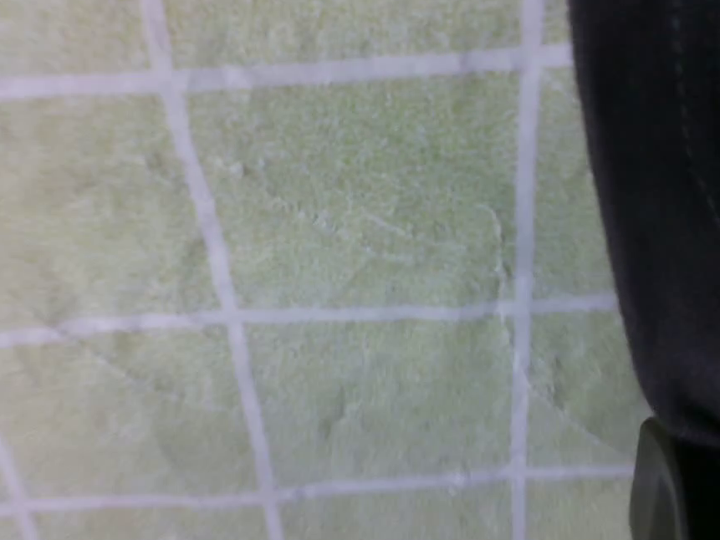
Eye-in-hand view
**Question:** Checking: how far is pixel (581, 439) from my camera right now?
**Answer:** ~13.5 cm

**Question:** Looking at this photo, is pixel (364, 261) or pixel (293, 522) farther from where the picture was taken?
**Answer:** pixel (293, 522)

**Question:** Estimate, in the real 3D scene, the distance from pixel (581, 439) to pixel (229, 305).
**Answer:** ~6.7 cm

